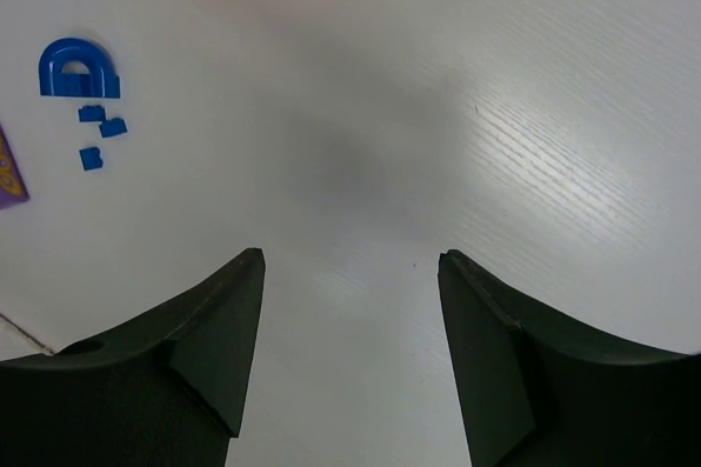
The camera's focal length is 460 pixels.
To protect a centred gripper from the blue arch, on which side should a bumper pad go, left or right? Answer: left
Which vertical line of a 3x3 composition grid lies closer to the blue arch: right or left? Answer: left
